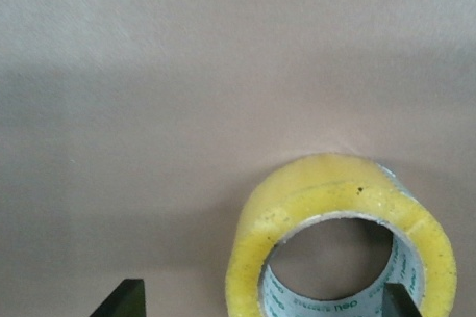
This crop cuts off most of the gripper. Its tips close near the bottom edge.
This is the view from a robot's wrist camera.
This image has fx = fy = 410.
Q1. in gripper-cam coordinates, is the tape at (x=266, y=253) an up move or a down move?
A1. Up.

